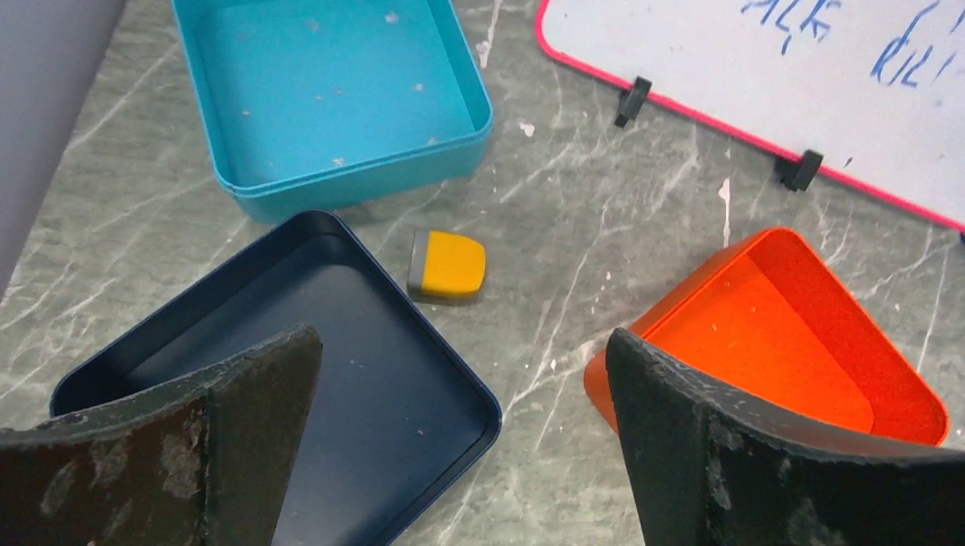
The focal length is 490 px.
fingertip distance (the small yellow-and-grey block) (millimetres)	193
forward gripper travel left to the orange tray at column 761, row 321 (millimetres)	140
the orange tray lateral side vs the fingertips	right
